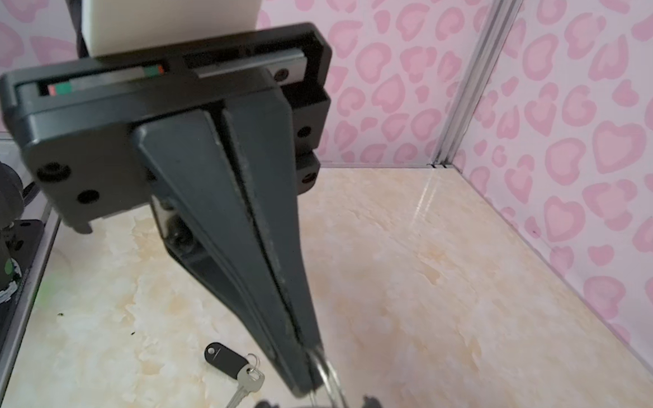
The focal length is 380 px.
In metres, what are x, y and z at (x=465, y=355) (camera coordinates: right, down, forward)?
(0.163, 0.167, 0.447)

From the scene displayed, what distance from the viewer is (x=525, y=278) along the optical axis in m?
0.581

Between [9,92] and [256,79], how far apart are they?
0.215ft

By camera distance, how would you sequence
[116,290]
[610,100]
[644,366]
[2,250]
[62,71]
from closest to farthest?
[62,71]
[2,250]
[116,290]
[644,366]
[610,100]

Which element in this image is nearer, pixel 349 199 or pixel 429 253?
pixel 429 253

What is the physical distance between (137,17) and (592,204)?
67.0 centimetres

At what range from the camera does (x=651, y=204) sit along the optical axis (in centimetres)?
51.7

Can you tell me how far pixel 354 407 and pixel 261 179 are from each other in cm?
32.9

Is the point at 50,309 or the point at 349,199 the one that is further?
the point at 349,199

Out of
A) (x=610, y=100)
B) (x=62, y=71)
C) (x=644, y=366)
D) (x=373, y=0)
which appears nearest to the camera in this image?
(x=62, y=71)

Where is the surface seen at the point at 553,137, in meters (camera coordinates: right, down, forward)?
(0.381, -0.106, 0.647)

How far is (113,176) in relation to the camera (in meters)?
0.110

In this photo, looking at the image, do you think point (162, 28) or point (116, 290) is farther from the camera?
point (116, 290)

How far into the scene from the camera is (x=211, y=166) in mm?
103

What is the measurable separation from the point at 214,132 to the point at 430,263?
0.504 metres

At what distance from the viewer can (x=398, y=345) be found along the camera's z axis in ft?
1.436

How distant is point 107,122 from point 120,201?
3.5 centimetres

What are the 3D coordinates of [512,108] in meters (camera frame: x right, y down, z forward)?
(0.350, -0.168, 0.722)

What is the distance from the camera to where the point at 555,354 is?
1.570 ft

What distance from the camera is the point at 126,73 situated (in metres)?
0.106

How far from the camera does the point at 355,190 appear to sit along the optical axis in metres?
0.674

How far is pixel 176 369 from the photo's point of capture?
0.362 metres

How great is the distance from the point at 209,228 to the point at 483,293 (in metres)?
0.515
